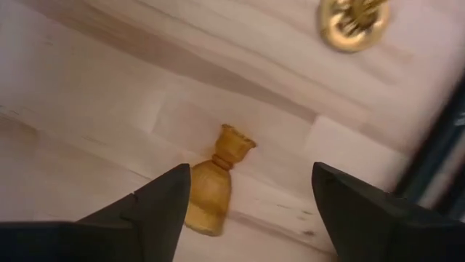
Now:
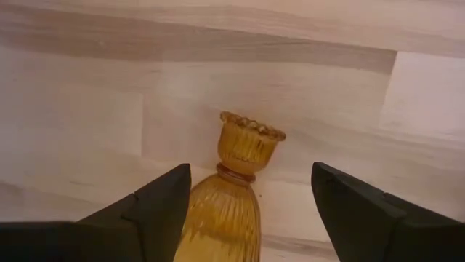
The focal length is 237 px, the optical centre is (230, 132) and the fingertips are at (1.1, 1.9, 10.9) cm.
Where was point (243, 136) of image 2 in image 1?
[233, 140]
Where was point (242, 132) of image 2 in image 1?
[234, 137]
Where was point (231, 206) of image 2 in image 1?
[216, 182]
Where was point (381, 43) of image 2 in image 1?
[312, 107]
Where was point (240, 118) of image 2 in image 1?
[235, 129]
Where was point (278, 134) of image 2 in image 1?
[252, 143]
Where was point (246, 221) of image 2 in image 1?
[223, 196]
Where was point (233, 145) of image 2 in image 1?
[226, 144]
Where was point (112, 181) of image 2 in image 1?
[123, 146]
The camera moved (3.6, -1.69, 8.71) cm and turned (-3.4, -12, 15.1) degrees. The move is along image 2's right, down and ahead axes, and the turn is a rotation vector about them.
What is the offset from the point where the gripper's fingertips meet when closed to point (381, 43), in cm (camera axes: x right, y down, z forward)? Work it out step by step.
Same point in image 1: (312, 107)
Lens distortion: small
With the camera's turn undone = (312, 107) rotated by (3.4, 12, -15.1) degrees = (361, 60)
Shift in x = 361 − 381 = -20 px
Pixels from centre = 361 − 230 = 131 px
Depth = (focal length × move right − pixels from centre × move ahead) ÷ shift = (237 × 3.6 − 131 × 8.71) ÷ (-20) = (853.2 − 1141.01) ÷ (-20) = -287.81 ÷ (-20) = 14.4 cm
Right of the camera ≈ 9.4 cm
Down from the camera ≈ -5.4 cm
Offset = (right, down, depth) − fingertips = (9.4, -5.4, 14.4) − (1.1, 1.9, 10.9) = (8.3, -7.3, 3.5) cm
Is that point where the fingertips would close? no
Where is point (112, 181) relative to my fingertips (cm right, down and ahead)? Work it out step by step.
Same point in image 1: (123, 146)
Lens distortion: small
With the camera's turn undone = (123, 146) rotated by (3.4, 12, -15.1) degrees = (183, 151)
Shift in x = 183 − 112 = 71 px
Pixels from centre = 183 − 230 = -47 px
Depth = (focal length × move right − pixels from centre × move ahead) ÷ shift = (237 × 3.6 − (-47) × 8.71) ÷ 71 = (853.2 − (-409.37)) ÷ 71 = 1262.57 ÷ 71 = 17.8 cm
Right of the camera = (x − centre x) × depth ÷ focal length = (112 − 230) × 17.8 ÷ 237 = -8.9 cm
Down from the camera = (y − centre y) × depth ÷ focal length = (181 − 132) × 17.8 ÷ 237 = 3.7 cm
Offset = (right, down, depth) − fingertips = (-8.9, 3.7, 17.8) − (1.1, 1.9, 10.9) = (-10.0, 1.8, 6.9) cm
Is that point where the fingertips would close? no
